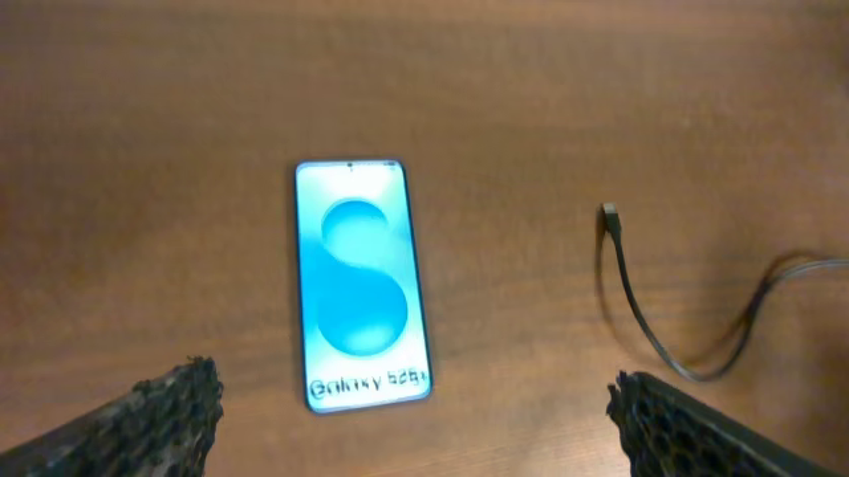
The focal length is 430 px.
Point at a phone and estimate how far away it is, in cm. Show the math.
Pixel: (364, 333)
Edges: (346, 160), (370, 406)
Size in the image = √((370 − 346)² + (406 − 160)²) = 247 px
True size ≈ 16.0 cm
Distance from the camera = focal length × true size / size in the image = 430 × 16.0 / 247 = 27.9 cm
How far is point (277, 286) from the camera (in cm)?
26.9
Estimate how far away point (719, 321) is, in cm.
33.1
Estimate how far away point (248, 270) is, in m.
0.268
